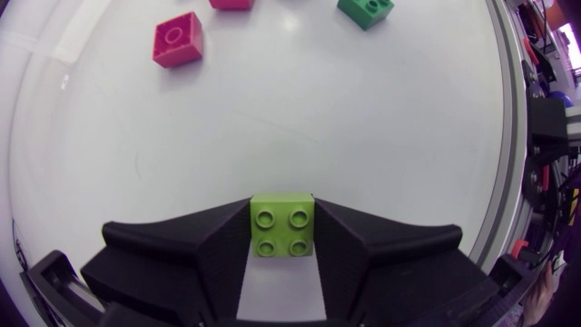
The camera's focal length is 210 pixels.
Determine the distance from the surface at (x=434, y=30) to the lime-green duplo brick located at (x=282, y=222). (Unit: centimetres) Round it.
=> About 21 centimetres apart.
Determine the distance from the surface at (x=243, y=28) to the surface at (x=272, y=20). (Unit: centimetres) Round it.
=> About 2 centimetres apart.
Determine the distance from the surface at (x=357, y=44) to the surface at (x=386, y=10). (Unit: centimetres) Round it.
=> About 4 centimetres apart.
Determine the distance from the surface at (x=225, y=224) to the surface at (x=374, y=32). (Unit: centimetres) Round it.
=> About 16 centimetres apart.
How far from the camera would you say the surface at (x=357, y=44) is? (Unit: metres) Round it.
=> It's about 0.13 metres away.
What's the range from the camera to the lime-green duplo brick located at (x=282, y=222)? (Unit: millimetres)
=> I'd say 97 millimetres.
